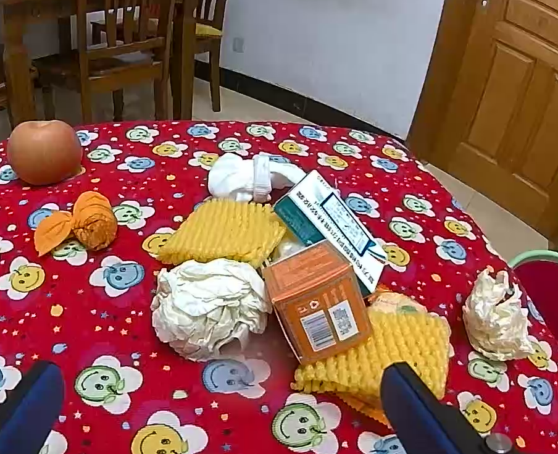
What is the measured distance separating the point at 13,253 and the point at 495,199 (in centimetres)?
198.1

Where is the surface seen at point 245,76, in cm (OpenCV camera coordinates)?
(-17.9, -90.5, 214.8)

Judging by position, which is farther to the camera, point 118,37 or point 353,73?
point 353,73

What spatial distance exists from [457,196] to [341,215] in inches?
63.57

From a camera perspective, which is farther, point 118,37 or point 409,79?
point 409,79

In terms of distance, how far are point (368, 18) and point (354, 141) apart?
1413 millimetres

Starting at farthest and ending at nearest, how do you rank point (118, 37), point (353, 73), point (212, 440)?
1. point (353, 73)
2. point (118, 37)
3. point (212, 440)

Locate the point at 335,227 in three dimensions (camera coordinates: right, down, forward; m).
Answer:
(0.039, 0.000, 0.260)

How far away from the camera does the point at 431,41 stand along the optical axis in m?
1.437

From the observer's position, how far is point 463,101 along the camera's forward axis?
1.643 meters

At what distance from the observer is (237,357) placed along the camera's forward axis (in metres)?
0.213

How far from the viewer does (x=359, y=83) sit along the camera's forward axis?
1.760 metres

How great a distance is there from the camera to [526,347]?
0.218 meters

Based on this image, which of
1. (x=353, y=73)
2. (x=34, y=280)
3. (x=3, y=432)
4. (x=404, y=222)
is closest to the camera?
(x=3, y=432)

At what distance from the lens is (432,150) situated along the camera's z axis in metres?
1.840

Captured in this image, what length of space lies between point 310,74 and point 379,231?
1.763 m

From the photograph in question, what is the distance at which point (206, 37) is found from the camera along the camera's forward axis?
1.588 m

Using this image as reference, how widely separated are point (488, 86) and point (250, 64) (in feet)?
4.342

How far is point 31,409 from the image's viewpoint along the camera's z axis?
0.073 metres

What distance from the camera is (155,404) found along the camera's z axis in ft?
0.582

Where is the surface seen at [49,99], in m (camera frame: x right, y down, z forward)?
(-0.902, -0.536, 1.266)

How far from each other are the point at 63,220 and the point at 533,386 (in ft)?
1.249

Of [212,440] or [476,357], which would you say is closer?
[212,440]
